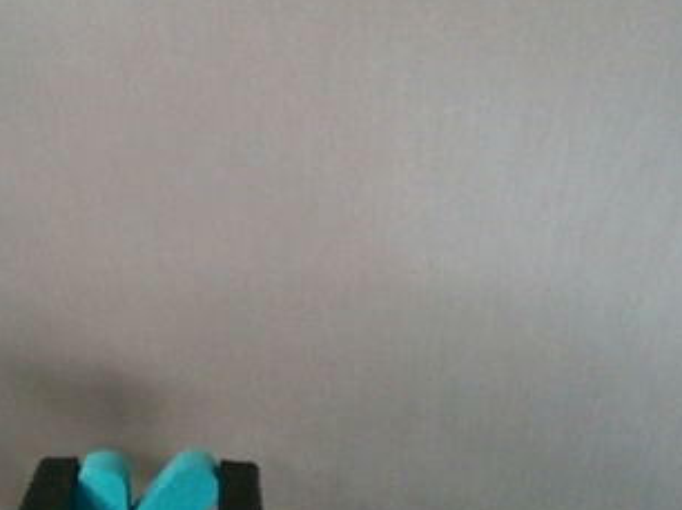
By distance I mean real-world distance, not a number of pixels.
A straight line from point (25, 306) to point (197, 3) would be 72 mm long.
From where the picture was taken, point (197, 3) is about 172 mm away.
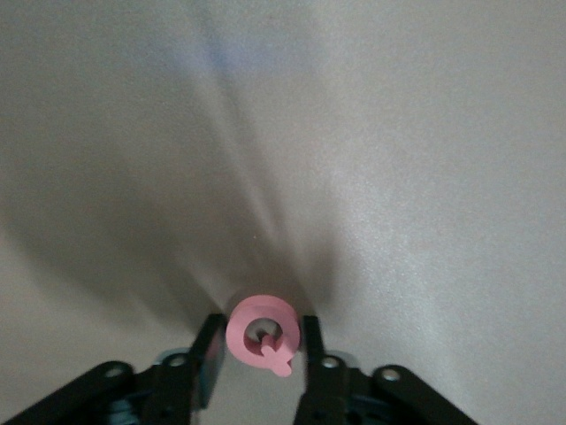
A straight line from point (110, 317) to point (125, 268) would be 25 mm long.
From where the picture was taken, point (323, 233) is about 143 mm away.
